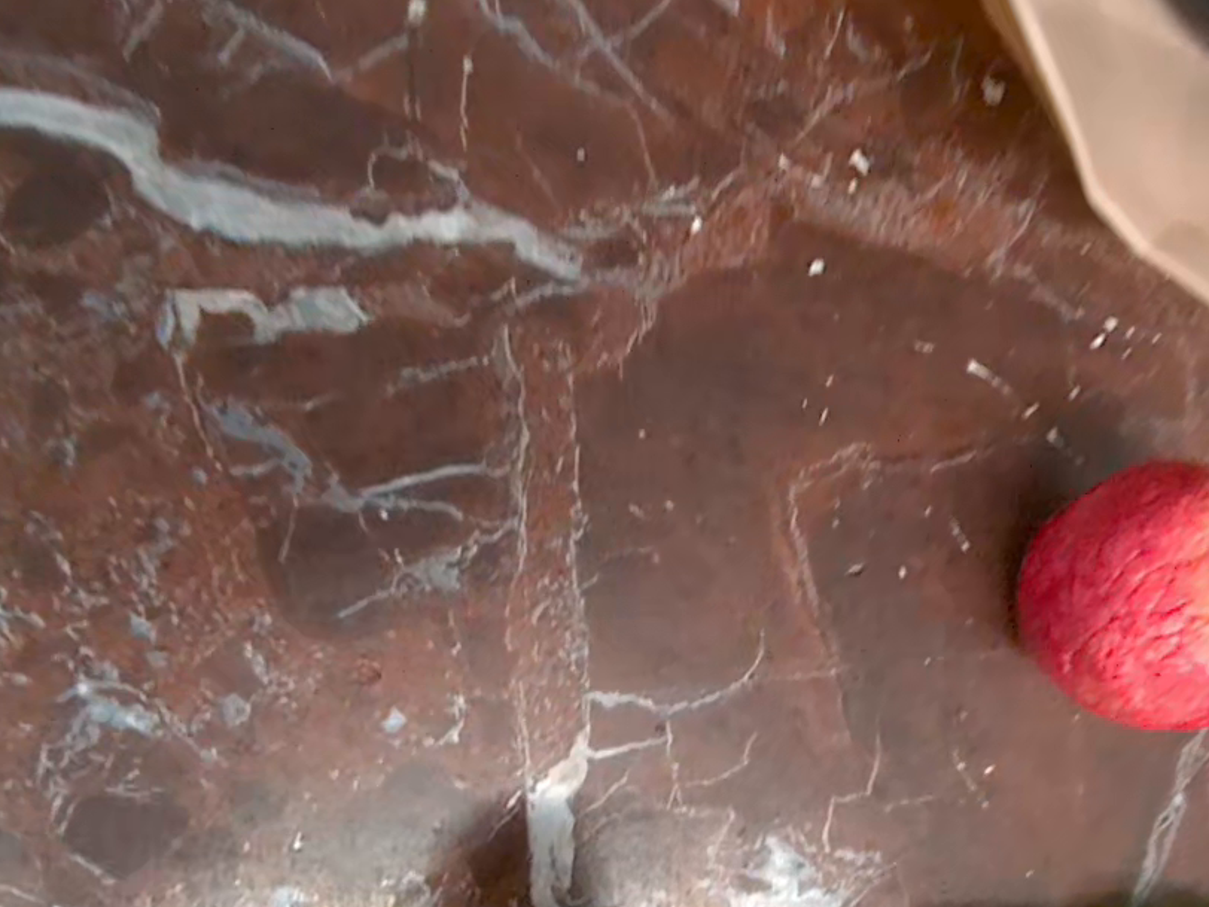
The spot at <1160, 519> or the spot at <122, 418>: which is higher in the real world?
The spot at <1160, 519> is higher.
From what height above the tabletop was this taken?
It's 20.5 centimetres up.
